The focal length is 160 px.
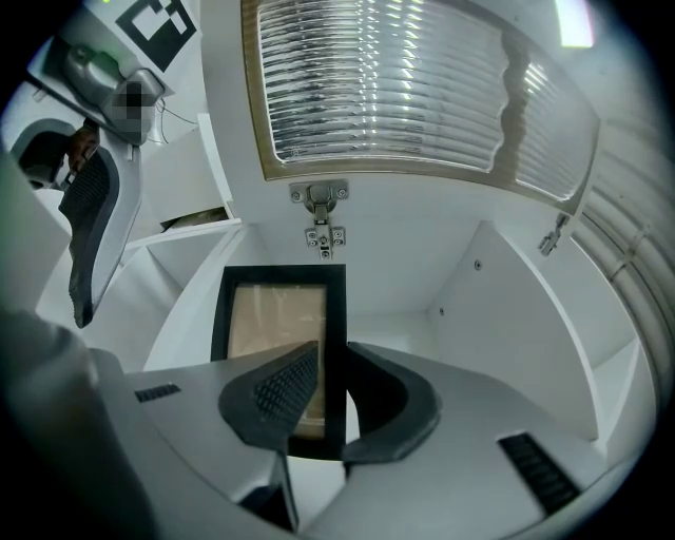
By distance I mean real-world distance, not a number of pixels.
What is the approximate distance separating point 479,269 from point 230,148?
0.332 m

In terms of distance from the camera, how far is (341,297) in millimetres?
123

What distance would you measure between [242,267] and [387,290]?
0.769 feet

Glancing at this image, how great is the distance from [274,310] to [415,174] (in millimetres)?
182

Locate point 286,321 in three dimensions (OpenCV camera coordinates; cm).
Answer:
(-4.0, 4.3, 12.0)

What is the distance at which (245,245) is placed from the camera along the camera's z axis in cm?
16.6

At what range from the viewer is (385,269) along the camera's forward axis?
240 mm

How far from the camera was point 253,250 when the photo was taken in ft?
0.601

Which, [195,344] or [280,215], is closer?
[195,344]

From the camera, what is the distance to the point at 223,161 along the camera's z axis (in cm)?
12.8

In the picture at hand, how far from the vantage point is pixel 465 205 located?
154 mm

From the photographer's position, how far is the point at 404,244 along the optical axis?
0.668 feet

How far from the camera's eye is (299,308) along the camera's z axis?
12.2 cm

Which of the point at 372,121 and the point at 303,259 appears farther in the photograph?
the point at 303,259

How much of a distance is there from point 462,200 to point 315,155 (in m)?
0.170

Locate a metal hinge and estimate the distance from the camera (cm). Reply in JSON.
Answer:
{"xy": [322, 227], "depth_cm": 17.7}

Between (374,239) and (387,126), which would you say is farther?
(374,239)

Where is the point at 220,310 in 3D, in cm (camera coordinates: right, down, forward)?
(-10.4, 3.9, 12.3)
